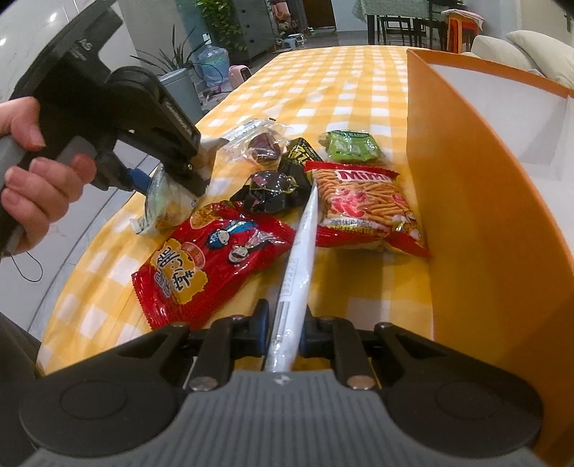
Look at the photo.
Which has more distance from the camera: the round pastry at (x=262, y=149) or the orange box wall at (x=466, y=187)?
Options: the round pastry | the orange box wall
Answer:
the round pastry
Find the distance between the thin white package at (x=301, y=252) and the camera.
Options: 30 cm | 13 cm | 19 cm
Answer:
13 cm
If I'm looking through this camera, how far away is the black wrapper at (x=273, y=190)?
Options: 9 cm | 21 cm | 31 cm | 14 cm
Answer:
21 cm
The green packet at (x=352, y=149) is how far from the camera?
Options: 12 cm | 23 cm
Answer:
23 cm
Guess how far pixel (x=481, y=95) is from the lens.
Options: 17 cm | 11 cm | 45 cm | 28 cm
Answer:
17 cm
